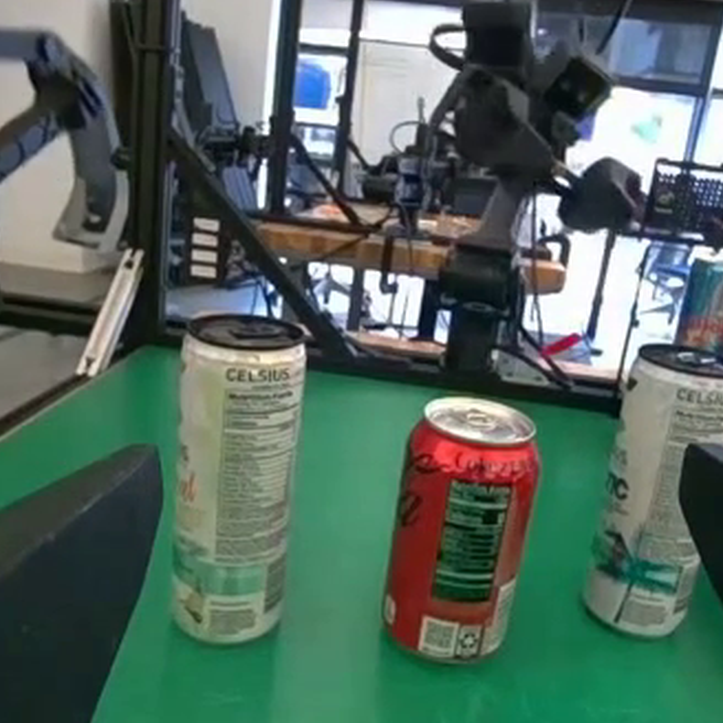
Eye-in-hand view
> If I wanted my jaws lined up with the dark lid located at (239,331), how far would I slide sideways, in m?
For the dark lid located at (239,331): 0.072m left.
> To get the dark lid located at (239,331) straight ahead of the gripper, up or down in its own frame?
Go down.
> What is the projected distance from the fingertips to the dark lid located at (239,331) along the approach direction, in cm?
Something like 22.0cm.
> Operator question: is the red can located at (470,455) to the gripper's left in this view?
no
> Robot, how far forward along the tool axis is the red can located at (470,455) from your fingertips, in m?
It's 0.202m.
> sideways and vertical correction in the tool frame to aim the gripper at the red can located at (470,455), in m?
Shift 0.035m right and 0.101m down.
